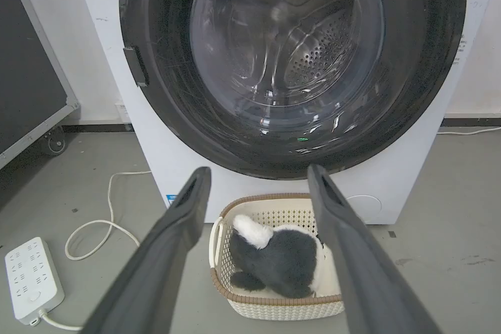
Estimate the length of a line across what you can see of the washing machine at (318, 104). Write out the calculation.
Actual size ≈ 59.5 cm
Edge pixels: (125, 104), (448, 104)
Size in pixels = 448 - 125 = 323 px
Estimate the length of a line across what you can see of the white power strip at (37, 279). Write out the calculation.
Actual size ≈ 11.1 cm
Edge pixels: (10, 290), (56, 273)
Size in pixels = sqrt((56 - 10)^2 + (290 - 273)^2) = 49 px
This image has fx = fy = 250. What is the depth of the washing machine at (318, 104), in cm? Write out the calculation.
Depth = focal length * actual size / size in pixels = 250 * 59.5 / 323 = 46.1 cm
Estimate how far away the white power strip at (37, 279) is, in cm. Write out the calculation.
Depth = focal length * actual size / size in pixels = 250 * 11.1 / 49 = 56.6 cm
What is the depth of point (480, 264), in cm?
57.8
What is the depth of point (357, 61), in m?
0.423
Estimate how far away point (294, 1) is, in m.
0.380
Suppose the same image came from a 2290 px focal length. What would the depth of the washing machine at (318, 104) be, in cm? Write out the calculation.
Depth = focal length * actual size / size in pixels = 2290 * 59.5 / 323 = 421.8 cm
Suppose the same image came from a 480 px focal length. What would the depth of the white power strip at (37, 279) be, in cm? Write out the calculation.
Depth = focal length * actual size / size in pixels = 480 * 11.1 / 49 = 108.7 cm
